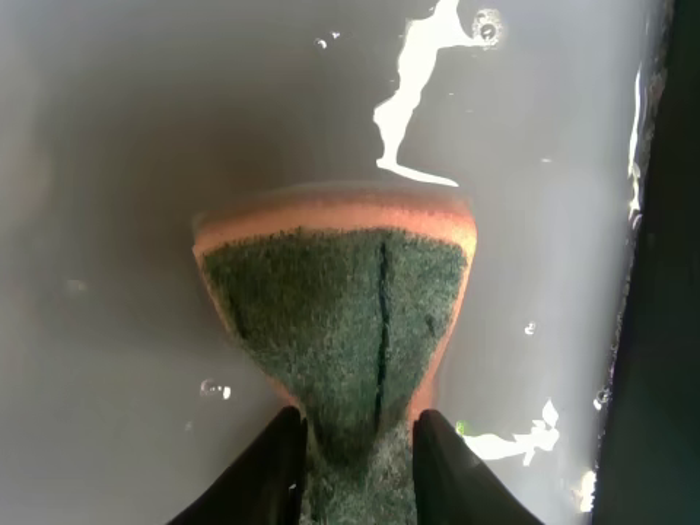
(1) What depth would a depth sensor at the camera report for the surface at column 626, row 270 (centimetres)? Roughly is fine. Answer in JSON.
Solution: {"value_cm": 11}
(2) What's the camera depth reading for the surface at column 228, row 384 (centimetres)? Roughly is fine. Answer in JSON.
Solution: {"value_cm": 11}
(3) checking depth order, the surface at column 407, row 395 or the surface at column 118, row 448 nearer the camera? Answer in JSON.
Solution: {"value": "surface at column 407, row 395"}
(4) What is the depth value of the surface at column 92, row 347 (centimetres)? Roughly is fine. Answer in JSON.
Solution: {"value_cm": 11}
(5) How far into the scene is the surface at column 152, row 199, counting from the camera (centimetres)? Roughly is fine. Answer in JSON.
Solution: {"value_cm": 10}
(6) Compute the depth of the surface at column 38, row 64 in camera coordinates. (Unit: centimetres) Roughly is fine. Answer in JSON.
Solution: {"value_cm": 9}
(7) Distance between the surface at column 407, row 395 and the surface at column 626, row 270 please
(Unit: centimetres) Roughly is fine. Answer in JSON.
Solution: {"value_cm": 6}
